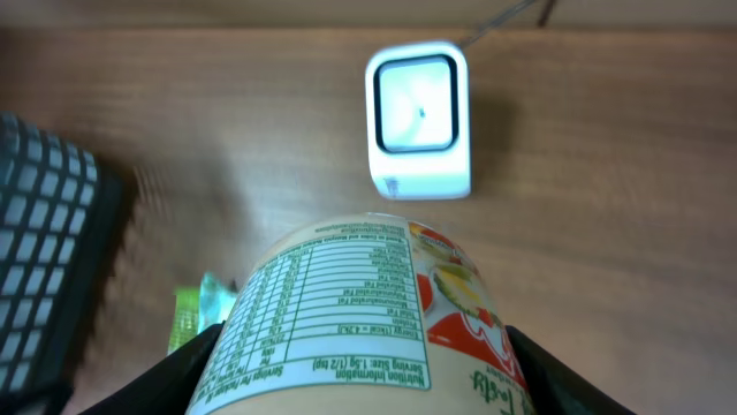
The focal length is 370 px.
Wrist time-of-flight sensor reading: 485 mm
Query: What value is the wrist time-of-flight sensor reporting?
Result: 485 mm
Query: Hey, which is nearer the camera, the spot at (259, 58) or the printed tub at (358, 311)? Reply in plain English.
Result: In the depth comparison of the spot at (259, 58) and the printed tub at (358, 311), the closer one is the printed tub at (358, 311).
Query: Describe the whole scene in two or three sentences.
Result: A container with a nutrition table and a red food picture fills the lower middle of the view, with dark gripper parts on either side of it. Beyond it, a white device with a dark-framed square window sits on a brown wood-look surface. A dark basket-like object with a grid of openings is at the left, and something green and pale blue is partly hidden behind the container.
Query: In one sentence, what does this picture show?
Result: A printed container with a nutrition label is held close to the camera above a brown wood-look surface, with a small white device standing beyond it.
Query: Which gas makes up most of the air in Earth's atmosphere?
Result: Nitrogen makes up most of the air in Earth's atmosphere.
